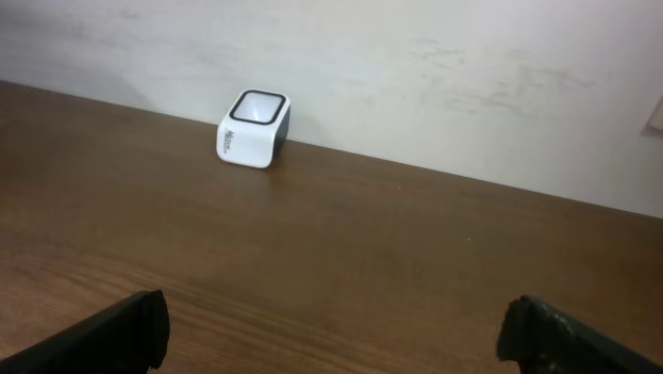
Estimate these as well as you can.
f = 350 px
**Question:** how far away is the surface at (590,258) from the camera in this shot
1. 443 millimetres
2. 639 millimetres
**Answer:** 1.

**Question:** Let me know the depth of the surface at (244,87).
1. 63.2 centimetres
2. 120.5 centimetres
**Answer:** 1.

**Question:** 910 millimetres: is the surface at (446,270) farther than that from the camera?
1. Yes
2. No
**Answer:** 2.

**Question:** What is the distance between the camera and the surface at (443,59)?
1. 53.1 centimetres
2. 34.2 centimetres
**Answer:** 1.

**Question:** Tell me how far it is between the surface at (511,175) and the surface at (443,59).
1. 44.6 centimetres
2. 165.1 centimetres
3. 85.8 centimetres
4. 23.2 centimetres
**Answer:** 4.

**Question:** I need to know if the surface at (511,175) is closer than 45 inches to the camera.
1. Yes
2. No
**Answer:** 1.

